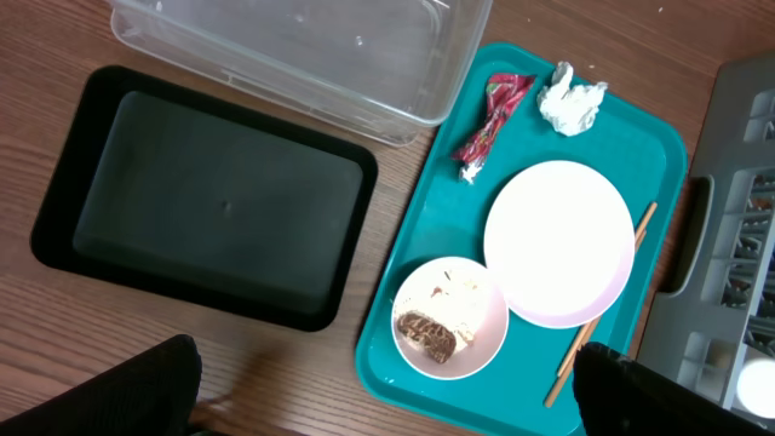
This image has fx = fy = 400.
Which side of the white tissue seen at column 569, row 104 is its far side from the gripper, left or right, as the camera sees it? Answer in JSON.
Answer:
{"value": "right"}
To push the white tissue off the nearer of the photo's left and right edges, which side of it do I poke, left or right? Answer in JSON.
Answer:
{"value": "left"}
